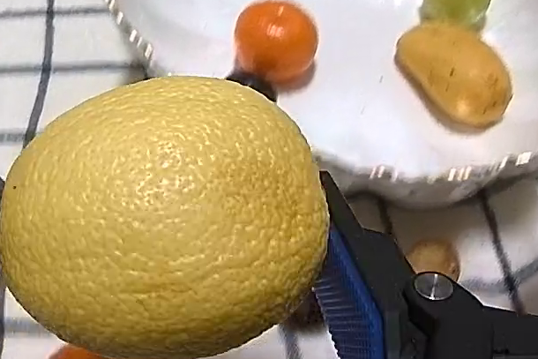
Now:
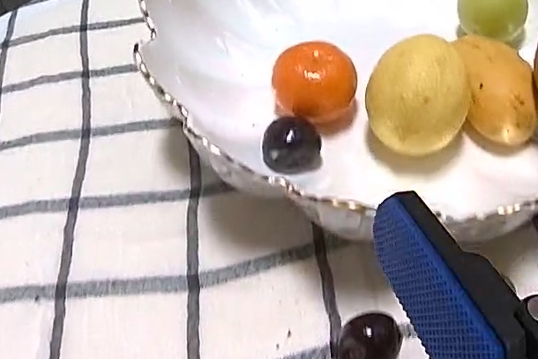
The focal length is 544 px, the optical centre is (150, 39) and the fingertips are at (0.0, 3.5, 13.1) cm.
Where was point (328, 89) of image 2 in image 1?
[288, 47]
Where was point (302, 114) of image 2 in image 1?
[261, 68]
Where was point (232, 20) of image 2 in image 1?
out of view
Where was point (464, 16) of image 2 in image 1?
out of view
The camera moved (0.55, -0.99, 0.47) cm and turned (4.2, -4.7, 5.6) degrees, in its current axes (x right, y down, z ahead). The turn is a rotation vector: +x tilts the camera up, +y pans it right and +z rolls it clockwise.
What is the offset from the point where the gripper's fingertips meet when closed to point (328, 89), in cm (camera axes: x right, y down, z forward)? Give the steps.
Same point in image 1: (288, 47)
Lens distortion: too large to triangulate
Depth ≈ 26.3 cm
Right of the camera ≈ 8.9 cm
Down from the camera ≈ 2.5 cm
From the fingertips = (right, down, depth) − fingertips = (8.9, 2.5, 26.3) − (0.0, 3.5, 13.1) = (8.9, -1.0, 13.2) cm
Between the fingers? no
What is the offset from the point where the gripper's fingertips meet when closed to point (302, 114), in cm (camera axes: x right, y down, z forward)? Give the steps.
Same point in image 1: (261, 68)
Lens distortion: too large to triangulate
Depth ≈ 26.8 cm
Right of the camera ≈ 7.8 cm
Down from the camera ≈ 3.8 cm
From the fingertips = (right, down, depth) − fingertips = (7.8, 3.8, 26.8) − (0.0, 3.5, 13.1) = (7.8, 0.3, 13.7) cm
Between the fingers? no
